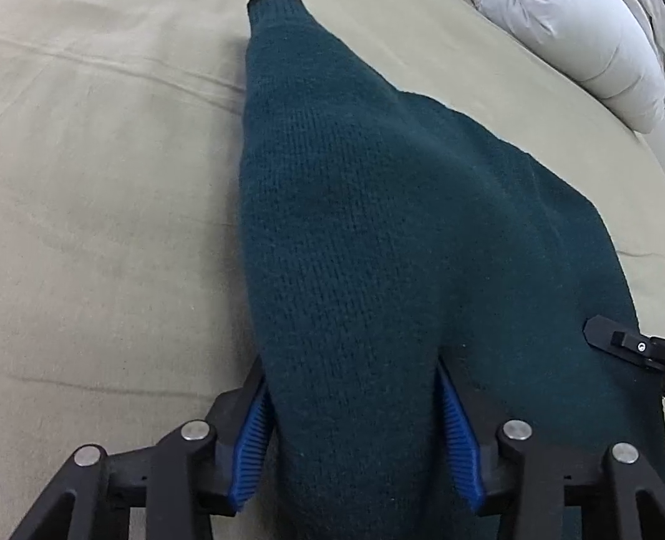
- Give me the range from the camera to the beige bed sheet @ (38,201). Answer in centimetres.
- 10.2 cm, roughly.
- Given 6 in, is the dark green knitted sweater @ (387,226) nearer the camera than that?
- Yes.
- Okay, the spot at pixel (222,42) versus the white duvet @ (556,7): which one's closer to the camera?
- The spot at pixel (222,42) sits closer.
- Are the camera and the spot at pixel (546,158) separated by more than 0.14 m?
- Yes.
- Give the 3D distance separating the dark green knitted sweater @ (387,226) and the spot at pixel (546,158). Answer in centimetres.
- Somewhere around 29.2 cm.
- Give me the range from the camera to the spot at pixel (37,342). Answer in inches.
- Roughly 3.4 in.
